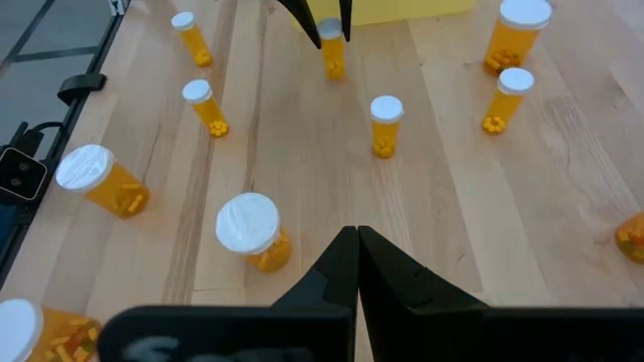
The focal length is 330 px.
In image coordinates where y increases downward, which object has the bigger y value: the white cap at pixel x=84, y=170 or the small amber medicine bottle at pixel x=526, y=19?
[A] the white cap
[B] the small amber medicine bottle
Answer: A
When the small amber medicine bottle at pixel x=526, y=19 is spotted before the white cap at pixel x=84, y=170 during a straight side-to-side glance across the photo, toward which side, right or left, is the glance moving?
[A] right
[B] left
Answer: B
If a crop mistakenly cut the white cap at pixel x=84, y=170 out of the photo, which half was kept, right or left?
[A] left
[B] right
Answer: B
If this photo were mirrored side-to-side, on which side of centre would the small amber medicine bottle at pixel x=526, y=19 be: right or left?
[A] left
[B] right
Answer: A
